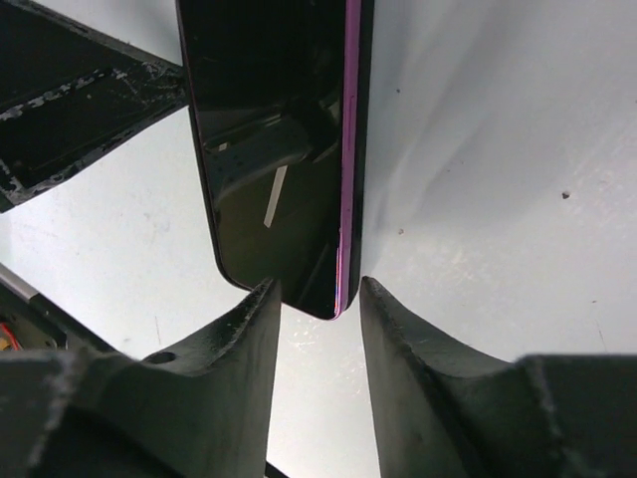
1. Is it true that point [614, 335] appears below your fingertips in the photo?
Yes.
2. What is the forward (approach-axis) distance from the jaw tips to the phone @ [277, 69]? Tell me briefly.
5.9cm.
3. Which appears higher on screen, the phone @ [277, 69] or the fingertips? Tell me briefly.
The phone @ [277, 69] is higher in the picture.
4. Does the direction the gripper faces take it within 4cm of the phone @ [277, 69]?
no
